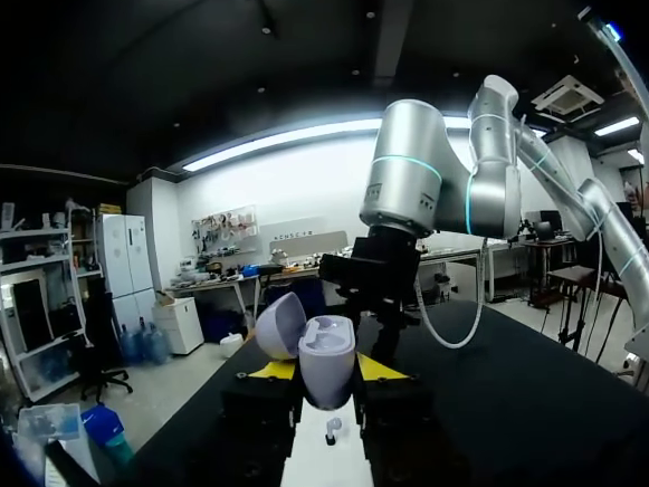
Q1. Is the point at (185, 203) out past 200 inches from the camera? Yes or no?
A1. No

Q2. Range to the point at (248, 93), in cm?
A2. Measured from the camera, the point at (248, 93) is 265.2 centimetres away.

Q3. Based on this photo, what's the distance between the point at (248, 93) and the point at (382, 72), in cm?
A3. A string stretched from the point at (248, 93) to the point at (382, 72) would measure 178.3 centimetres.

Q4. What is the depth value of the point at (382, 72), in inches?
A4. The camera is separated from the point at (382, 72) by 93.8 inches.

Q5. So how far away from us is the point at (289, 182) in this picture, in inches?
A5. The distance from the camera to the point at (289, 182) is 127.9 inches.

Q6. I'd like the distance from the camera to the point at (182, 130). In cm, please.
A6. Relative to the camera, the point at (182, 130) sits at a depth of 298.9 centimetres.

